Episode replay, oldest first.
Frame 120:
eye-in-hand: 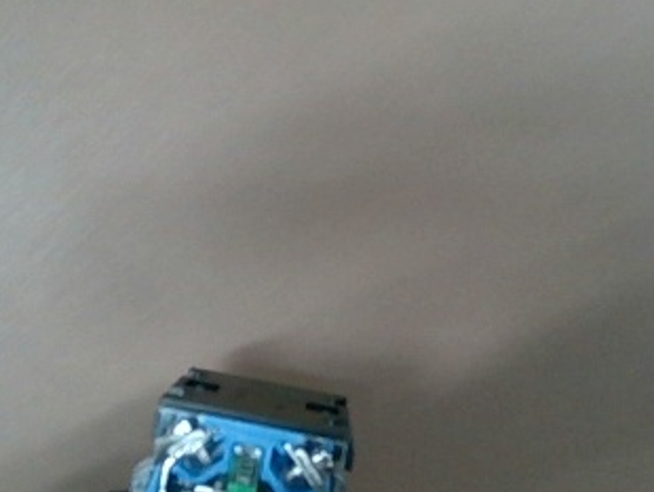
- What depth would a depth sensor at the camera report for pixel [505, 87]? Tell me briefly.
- Pixel [505, 87] sits about 180mm away.
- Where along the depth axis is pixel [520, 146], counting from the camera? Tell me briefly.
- Close to 181mm.
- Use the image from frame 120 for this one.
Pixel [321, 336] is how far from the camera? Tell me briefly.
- That's 182mm.
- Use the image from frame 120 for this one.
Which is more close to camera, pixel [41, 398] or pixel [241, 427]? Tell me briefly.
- The nearer one is pixel [241, 427].
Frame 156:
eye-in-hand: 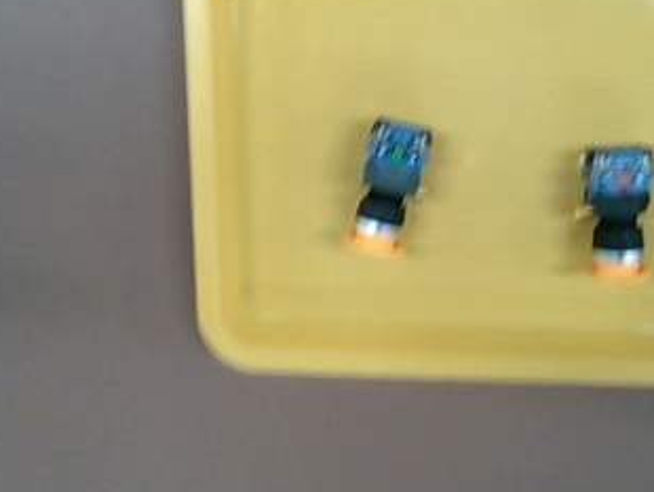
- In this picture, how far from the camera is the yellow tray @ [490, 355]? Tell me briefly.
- About 508mm.
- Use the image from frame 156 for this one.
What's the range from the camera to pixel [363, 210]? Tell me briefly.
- It's about 482mm away.
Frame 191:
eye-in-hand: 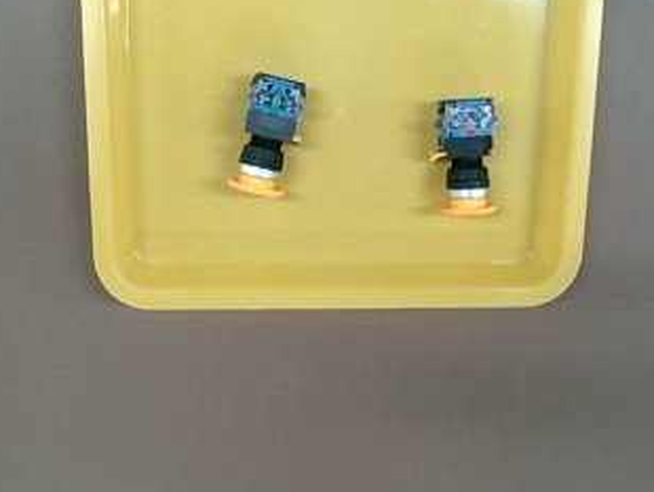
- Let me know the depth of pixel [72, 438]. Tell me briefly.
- 594mm or so.
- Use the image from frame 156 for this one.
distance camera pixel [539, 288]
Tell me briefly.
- 517mm from the camera.
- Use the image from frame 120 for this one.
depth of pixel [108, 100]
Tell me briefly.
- I'd estimate 176mm.
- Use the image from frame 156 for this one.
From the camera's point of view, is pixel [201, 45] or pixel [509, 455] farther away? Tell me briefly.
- It's pixel [509, 455].
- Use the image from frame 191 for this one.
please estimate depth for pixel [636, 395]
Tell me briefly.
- 623mm.
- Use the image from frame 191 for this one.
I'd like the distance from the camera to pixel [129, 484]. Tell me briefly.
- Maybe 606mm.
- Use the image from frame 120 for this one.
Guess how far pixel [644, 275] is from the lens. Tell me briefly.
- About 185mm from the camera.
